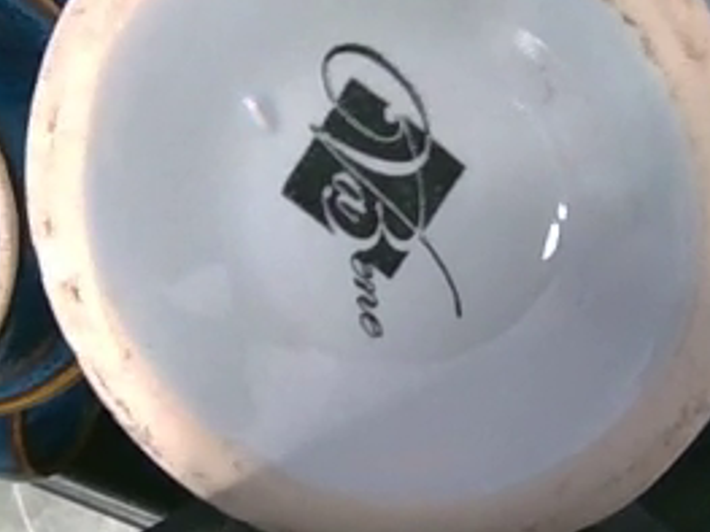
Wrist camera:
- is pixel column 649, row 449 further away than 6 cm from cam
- Yes.
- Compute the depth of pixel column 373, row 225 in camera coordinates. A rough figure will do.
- Somewhere near 9 cm.
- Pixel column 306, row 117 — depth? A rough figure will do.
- That's 9 cm.
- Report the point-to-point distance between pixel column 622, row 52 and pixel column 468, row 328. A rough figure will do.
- Estimated: 3 cm.
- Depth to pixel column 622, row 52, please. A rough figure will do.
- The camera is 8 cm from pixel column 622, row 52.
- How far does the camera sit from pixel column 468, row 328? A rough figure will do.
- The camera is 9 cm from pixel column 468, row 328.
